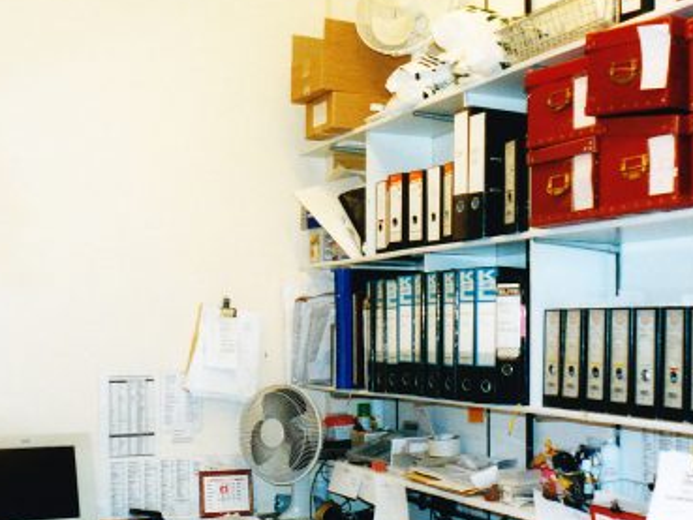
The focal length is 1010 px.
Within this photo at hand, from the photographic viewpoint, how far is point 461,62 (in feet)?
9.27

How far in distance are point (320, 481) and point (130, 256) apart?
110 centimetres

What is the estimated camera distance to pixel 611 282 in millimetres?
2658

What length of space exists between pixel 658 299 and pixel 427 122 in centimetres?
102

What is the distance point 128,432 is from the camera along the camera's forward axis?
361 cm

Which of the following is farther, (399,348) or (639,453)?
(399,348)

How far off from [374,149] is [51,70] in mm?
1200

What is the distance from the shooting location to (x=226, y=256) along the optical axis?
382 centimetres

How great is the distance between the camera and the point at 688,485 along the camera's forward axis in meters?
2.08

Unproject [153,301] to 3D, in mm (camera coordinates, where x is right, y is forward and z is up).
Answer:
(-704, 3696, -151)

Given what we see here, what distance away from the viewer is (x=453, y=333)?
2858 millimetres

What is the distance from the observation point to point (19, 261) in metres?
3.52

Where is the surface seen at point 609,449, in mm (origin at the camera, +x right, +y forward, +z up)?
(672, 2573, -485)

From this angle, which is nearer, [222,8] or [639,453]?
[639,453]

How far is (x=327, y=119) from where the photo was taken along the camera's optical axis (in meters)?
3.60

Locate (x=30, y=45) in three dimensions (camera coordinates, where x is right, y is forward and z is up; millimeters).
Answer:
(-1110, 3601, 752)

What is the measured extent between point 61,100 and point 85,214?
41 cm

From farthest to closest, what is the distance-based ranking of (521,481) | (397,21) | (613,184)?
(397,21) → (521,481) → (613,184)

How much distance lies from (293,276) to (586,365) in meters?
1.72

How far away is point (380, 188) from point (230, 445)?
1.18m

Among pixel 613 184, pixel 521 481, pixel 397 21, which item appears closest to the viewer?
pixel 613 184

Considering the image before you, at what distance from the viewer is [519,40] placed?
267 centimetres
